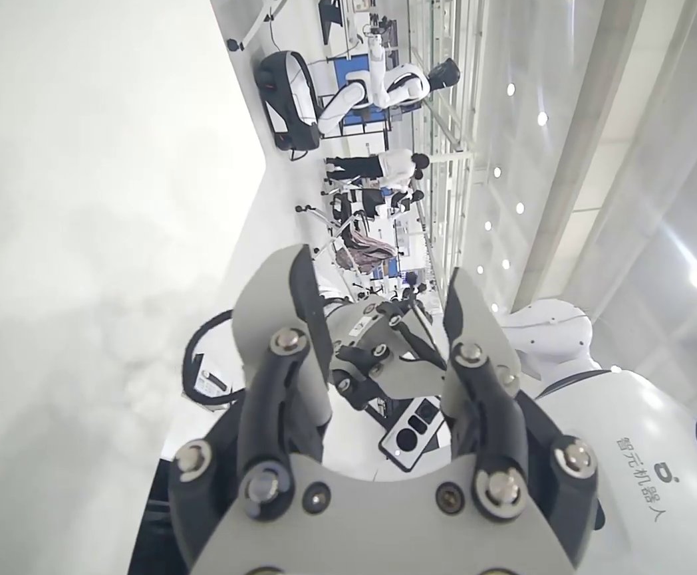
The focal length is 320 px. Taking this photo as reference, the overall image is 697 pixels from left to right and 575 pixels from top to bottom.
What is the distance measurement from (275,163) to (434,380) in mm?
2712

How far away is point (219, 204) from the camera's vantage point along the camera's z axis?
44.0 cm

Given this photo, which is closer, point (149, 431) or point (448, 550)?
point (448, 550)

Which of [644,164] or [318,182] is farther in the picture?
[318,182]

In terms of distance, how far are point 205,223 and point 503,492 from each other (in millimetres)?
418

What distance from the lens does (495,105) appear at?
4.976 metres

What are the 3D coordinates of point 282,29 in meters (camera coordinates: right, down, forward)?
(-0.595, -2.290, 2.725)

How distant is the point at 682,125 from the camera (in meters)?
2.067

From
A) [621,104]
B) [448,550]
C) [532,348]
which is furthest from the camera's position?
[621,104]

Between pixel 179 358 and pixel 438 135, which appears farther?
pixel 438 135

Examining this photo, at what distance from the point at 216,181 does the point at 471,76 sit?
625.6 centimetres

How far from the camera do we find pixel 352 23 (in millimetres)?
1690

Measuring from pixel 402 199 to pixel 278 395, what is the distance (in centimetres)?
426.9

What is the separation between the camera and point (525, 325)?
0.499 meters

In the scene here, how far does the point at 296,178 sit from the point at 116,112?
3005mm

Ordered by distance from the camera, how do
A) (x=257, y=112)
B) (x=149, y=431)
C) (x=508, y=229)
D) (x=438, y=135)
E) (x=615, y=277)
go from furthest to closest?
(x=438, y=135) → (x=508, y=229) → (x=615, y=277) → (x=257, y=112) → (x=149, y=431)

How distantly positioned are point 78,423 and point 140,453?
0.068 metres

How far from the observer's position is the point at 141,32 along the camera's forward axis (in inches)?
12.10

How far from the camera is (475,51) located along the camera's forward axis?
4.768m

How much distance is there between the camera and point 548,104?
3.610 m

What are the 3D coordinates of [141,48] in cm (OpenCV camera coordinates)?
(-20.3, -23.2, 30.6)

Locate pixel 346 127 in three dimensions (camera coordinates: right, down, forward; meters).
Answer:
(-0.032, -2.112, 4.103)

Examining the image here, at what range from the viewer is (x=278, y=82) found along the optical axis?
2.162m
